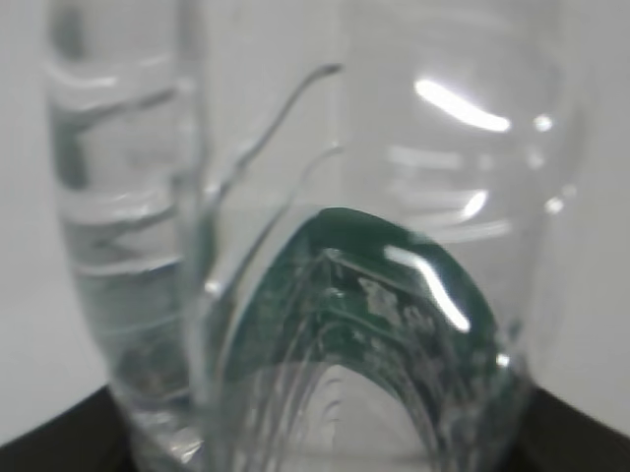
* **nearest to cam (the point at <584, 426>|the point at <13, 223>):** The point at <584, 426>.
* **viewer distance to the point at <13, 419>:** 31 centimeters.
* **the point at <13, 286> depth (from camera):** 30 centimeters.
